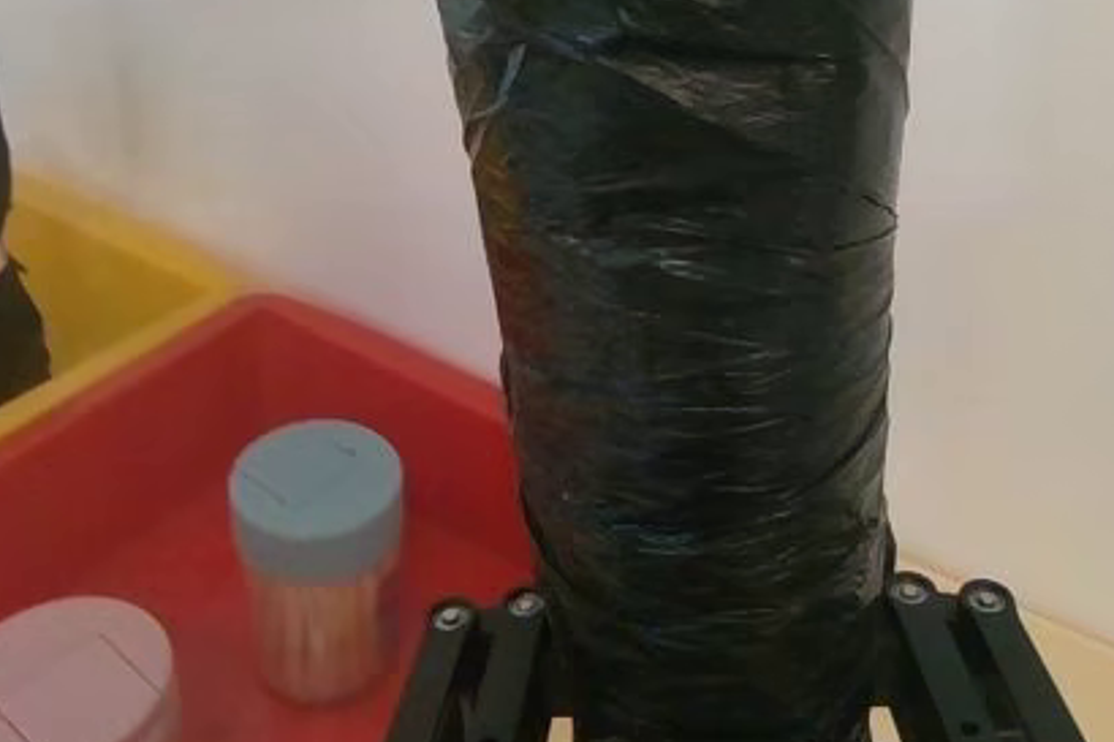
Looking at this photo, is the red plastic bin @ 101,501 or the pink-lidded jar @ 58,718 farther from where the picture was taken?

red plastic bin

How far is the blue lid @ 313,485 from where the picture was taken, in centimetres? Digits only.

31.4

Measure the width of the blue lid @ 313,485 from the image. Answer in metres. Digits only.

0.047

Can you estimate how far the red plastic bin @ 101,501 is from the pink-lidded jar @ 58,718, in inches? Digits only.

5.3

